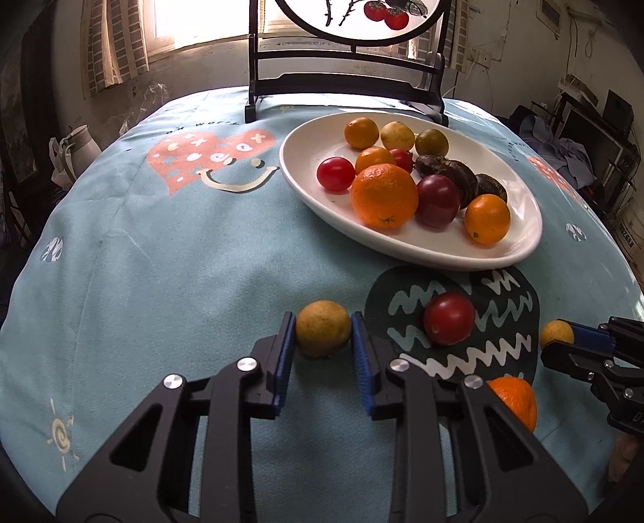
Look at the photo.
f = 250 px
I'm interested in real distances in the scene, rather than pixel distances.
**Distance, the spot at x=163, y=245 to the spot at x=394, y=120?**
around 299 mm

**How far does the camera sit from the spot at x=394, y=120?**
around 281 mm

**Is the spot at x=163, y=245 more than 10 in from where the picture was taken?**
nope

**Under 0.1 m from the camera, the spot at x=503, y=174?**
nope

